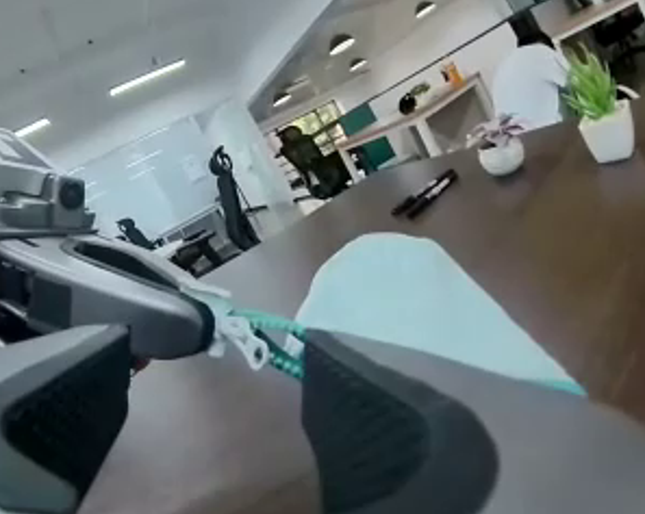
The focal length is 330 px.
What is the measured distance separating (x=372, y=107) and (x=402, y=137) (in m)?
0.500

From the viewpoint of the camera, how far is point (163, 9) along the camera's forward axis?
10.137ft

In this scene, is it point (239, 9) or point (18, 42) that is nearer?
point (18, 42)

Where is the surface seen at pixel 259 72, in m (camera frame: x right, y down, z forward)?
(-0.865, -2.864, 4.526)

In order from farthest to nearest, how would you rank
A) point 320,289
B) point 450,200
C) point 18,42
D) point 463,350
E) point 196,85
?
point 196,85, point 18,42, point 450,200, point 320,289, point 463,350

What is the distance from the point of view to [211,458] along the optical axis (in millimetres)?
235

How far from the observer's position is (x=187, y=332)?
12.0cm

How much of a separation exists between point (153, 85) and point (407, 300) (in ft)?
18.976

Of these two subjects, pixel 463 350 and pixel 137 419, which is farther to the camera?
pixel 137 419

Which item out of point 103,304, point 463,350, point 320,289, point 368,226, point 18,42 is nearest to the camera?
point 103,304

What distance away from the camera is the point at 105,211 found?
4.314m

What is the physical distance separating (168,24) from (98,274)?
5049 millimetres

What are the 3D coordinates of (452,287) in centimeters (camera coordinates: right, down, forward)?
(9.4, 2.3, 24.8)

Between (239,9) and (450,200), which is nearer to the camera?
(450,200)

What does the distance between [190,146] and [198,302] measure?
18.124ft

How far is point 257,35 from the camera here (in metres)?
3.989

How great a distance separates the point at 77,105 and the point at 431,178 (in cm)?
569.4

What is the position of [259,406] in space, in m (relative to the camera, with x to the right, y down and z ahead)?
(-0.047, 0.128, 0.275)

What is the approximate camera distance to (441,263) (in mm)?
259

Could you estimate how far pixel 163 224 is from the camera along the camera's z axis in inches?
186.13

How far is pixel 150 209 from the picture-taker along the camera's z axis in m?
4.631

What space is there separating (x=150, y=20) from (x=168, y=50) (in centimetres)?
95.0

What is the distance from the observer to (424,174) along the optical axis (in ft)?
2.186
